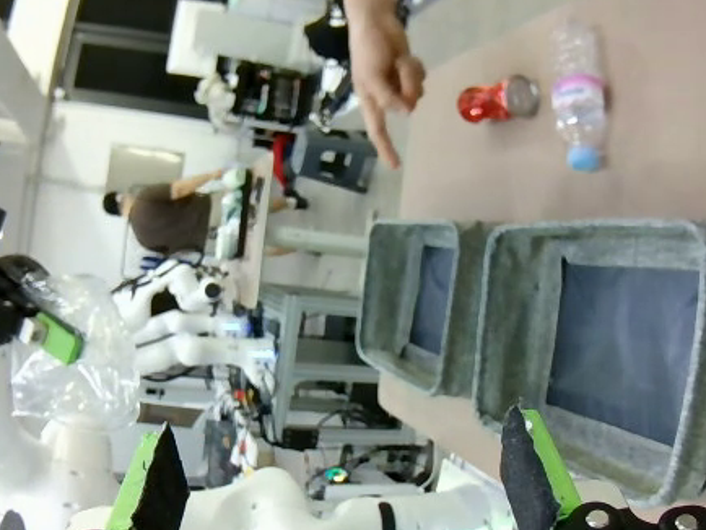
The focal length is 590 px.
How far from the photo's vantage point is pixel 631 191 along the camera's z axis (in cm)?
54.9

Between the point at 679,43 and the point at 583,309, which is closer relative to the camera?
the point at 679,43

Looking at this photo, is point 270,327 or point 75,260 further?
point 75,260

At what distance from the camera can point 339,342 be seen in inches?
103.27

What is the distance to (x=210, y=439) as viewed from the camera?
109.69 inches

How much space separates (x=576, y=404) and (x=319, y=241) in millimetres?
2403

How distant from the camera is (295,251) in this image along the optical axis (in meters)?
2.855

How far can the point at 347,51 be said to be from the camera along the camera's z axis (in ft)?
5.756

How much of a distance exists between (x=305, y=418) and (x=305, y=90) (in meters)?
3.142

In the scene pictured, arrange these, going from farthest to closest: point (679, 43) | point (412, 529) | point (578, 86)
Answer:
point (412, 529)
point (578, 86)
point (679, 43)

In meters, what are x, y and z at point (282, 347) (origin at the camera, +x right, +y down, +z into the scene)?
(-0.261, 0.304, 2.190)

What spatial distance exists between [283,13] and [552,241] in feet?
16.500

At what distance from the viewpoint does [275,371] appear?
2187 millimetres

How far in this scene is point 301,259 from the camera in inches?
121.01

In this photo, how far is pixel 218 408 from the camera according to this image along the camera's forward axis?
2.679m

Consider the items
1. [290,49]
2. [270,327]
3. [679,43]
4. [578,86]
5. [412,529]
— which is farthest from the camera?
[290,49]

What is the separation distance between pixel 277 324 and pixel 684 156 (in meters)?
1.939

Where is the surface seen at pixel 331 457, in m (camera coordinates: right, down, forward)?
(-0.091, 0.835, 2.501)

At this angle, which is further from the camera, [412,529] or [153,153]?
[153,153]

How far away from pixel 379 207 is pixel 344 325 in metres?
1.261

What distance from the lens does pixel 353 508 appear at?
869mm

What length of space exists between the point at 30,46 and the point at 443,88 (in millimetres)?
5313

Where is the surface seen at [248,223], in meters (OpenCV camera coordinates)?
(-0.420, -0.168, 2.374)
